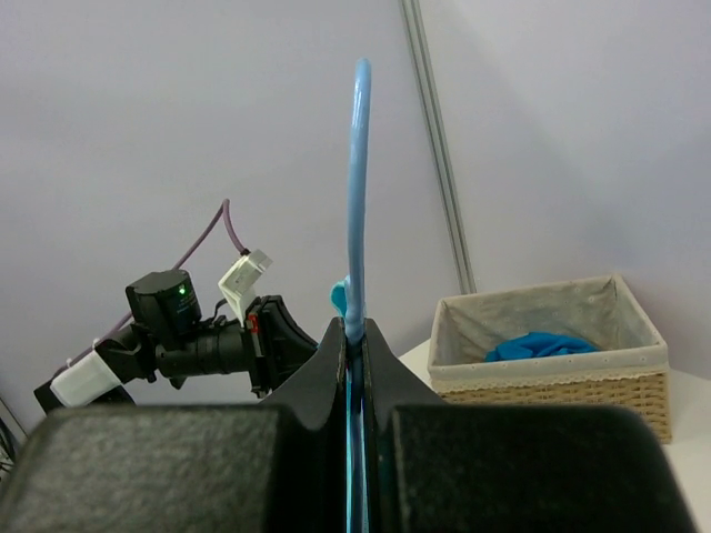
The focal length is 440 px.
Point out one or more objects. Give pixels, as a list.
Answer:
- hanger wire [358, 200]

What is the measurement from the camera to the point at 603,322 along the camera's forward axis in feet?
2.780

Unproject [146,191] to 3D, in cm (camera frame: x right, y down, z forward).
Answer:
(-38.6, -14.4, 78.0)

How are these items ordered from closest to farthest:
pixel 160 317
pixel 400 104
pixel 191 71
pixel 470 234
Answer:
pixel 160 317
pixel 191 71
pixel 400 104
pixel 470 234

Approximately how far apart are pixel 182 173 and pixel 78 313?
1.017 feet

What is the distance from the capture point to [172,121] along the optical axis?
780mm

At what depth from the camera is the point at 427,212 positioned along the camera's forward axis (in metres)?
1.103

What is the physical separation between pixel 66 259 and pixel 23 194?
0.388 ft

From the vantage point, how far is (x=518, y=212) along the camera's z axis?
964mm

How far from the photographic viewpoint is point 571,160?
80.6cm

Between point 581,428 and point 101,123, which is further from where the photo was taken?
point 101,123

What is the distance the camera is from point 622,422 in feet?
0.108

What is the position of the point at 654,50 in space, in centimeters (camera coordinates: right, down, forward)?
(43.0, -32.2, 62.8)

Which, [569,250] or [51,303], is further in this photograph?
[569,250]

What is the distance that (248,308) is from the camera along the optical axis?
0.453 metres

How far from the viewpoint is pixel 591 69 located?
71.0 centimetres

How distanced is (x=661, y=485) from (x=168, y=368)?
1.675ft

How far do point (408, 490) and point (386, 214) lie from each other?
102.6cm
